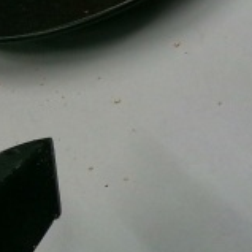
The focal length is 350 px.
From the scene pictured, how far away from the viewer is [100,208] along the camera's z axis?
127 mm

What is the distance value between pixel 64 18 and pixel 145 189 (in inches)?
3.53

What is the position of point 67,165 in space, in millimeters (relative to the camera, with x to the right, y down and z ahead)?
(-22, 16, 143)

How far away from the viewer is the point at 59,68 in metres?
0.179

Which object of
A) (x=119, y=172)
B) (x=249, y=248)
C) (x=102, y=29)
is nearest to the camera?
(x=249, y=248)

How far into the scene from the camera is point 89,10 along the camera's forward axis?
0.531ft

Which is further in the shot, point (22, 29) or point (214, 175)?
point (22, 29)

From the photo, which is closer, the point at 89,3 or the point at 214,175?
the point at 214,175

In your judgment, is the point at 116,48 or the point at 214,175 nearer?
the point at 214,175

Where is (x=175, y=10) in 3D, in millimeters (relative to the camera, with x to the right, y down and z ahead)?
(26, -60, 176)

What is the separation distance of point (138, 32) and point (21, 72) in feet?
0.205

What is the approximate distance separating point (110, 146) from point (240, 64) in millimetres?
65

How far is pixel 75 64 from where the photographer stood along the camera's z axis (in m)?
0.177

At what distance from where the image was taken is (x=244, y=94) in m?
0.132

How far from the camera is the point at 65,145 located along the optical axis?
0.149 meters

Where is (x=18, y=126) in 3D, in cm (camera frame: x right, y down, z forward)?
(-4.6, 0.0, 16.5)

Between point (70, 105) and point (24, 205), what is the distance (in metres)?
0.088

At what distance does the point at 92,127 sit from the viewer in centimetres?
15.0

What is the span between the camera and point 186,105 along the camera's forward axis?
0.139 meters

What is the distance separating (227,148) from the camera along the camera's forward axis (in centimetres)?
12.2

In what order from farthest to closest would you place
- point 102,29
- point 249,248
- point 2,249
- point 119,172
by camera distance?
point 102,29, point 119,172, point 249,248, point 2,249

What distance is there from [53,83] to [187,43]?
6.7 centimetres

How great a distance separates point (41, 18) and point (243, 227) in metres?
0.134
